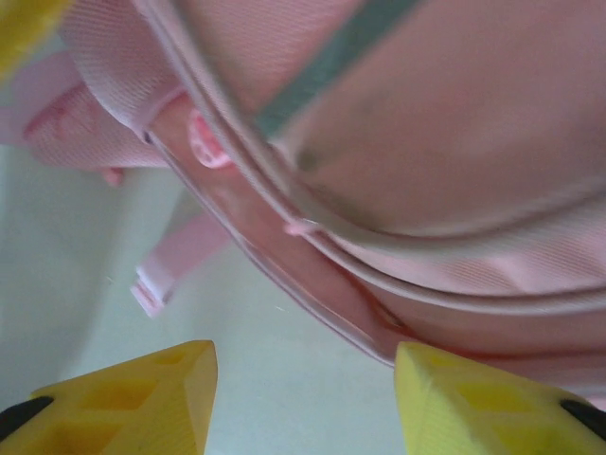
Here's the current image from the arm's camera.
the loose pink strap at 180,261 or the spot at 167,413 nearer to camera -> spot at 167,413
Work out how far the spot at 120,357 is from the camera's viewpoint. In centimetres, please. Leave out the unit. -> 25.9
The spot at 400,391 vs the spot at 566,407: how much deeper into the scene is the first? In centimetres, please. Leave out the unit. -> 2.9
What's the range from the camera to the spot at 80,361? In centimetres, please. Leave out the unit. -> 27.2
I need to know: is the spot at 289,388 over 50 centimeters from the camera? -> no
